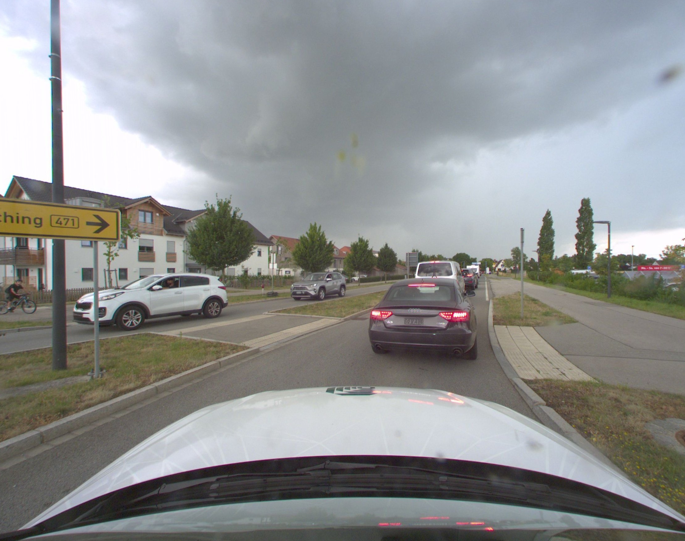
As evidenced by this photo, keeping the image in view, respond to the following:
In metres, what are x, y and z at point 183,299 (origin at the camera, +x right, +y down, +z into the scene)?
(-5.26, 0.95, 9.99)

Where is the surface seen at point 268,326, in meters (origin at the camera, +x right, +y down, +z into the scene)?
(-2.14, 1.58, 8.70)

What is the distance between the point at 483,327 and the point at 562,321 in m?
2.39

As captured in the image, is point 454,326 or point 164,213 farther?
point 164,213

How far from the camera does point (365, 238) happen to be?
140 feet

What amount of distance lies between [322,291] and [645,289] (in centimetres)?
2089

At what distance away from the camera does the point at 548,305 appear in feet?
39.7

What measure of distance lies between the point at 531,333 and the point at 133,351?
8.44 metres

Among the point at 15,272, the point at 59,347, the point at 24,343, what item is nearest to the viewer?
the point at 59,347

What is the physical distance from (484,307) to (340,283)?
377 inches

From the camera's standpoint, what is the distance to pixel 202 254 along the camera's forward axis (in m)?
20.0

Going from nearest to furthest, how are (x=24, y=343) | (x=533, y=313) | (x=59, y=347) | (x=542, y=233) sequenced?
(x=59, y=347), (x=24, y=343), (x=533, y=313), (x=542, y=233)

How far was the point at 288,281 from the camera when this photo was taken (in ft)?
146

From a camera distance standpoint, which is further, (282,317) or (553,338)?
(282,317)

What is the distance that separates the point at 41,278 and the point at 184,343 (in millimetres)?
29681

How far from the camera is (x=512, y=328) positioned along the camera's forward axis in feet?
24.6

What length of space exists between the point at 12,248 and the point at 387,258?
45.0 m

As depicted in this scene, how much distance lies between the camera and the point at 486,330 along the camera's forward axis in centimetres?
739

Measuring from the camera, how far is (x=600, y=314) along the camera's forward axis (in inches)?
375

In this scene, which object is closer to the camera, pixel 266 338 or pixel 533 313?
pixel 266 338

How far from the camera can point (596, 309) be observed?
10868 mm

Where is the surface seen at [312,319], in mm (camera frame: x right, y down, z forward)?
(-1002, 1600, 9896)

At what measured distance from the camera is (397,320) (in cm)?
478
